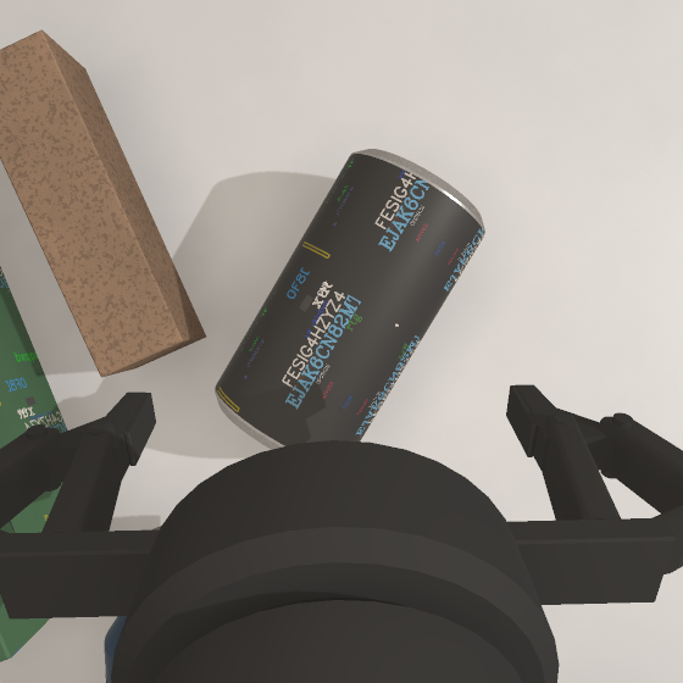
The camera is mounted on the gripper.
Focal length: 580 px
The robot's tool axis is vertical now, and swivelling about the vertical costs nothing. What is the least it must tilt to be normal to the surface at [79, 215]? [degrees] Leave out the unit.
0

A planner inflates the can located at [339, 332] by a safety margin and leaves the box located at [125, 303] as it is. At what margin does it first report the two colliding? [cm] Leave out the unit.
2

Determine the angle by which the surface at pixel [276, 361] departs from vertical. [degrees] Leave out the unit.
65

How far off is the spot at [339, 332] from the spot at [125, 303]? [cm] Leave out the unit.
10

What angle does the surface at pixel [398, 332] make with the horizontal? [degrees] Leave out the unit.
40

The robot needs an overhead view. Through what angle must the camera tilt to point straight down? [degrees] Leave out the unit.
3

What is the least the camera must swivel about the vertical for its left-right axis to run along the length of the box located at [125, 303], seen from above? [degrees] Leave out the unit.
66

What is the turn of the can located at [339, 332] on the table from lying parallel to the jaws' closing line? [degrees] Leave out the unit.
58

